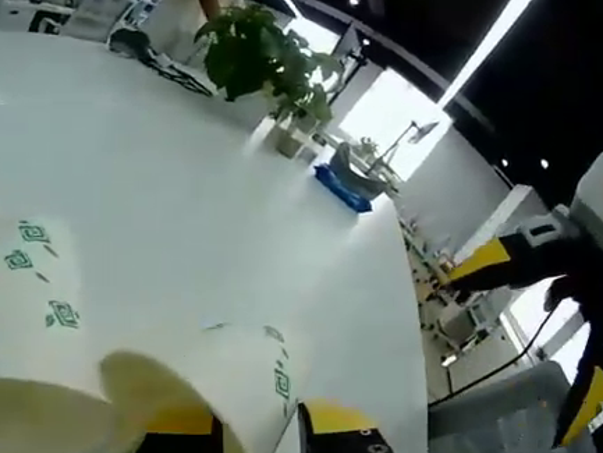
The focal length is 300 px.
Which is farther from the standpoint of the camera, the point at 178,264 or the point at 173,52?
the point at 173,52

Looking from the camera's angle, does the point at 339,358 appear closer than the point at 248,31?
Yes

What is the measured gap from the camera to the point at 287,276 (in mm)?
284

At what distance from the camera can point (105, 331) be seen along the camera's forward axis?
120mm

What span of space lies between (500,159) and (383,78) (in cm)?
274.1

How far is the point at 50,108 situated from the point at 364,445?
41.4cm

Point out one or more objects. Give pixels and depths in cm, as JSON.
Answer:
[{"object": "potted plant", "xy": [272, 66], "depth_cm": 58.8}]

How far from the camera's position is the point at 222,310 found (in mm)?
191

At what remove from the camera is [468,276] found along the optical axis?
16.4cm

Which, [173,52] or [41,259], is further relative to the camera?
[173,52]

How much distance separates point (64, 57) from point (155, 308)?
0.629m

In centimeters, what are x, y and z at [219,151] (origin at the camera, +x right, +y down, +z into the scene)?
(-12.7, -12.3, 44.8)

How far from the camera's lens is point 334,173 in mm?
746

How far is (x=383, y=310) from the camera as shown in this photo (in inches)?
15.11

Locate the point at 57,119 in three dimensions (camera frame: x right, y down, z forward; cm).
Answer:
(-26.0, -13.3, 22.8)

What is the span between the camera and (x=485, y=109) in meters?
4.323

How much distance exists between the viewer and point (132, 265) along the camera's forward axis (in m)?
0.167

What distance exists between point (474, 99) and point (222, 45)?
5.407 m
